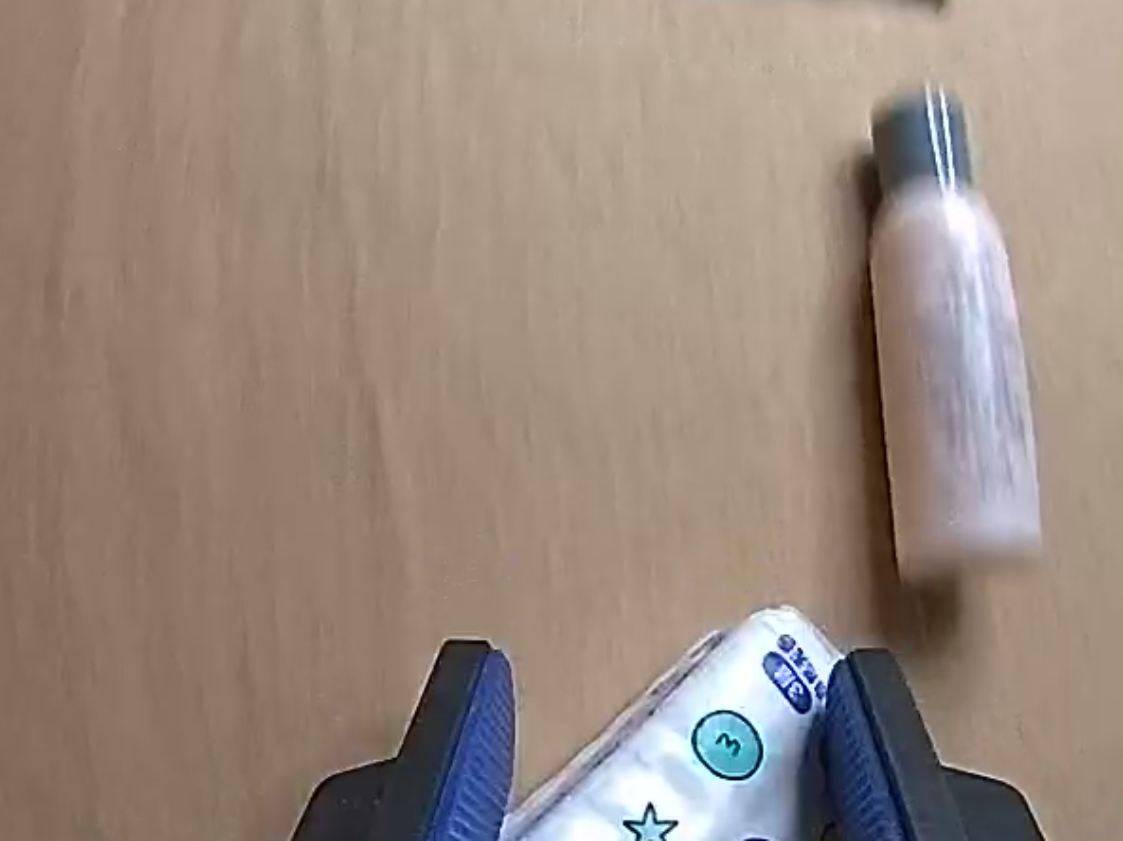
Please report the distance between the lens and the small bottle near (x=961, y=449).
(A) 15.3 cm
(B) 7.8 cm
A
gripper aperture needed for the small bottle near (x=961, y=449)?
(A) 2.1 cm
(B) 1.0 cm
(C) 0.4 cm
A
